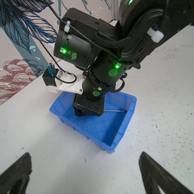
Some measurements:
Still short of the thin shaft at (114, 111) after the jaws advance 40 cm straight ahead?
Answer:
No
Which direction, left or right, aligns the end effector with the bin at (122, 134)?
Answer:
right
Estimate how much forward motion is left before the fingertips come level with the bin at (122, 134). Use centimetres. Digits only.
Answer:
9.7
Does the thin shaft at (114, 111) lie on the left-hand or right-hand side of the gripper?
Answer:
right
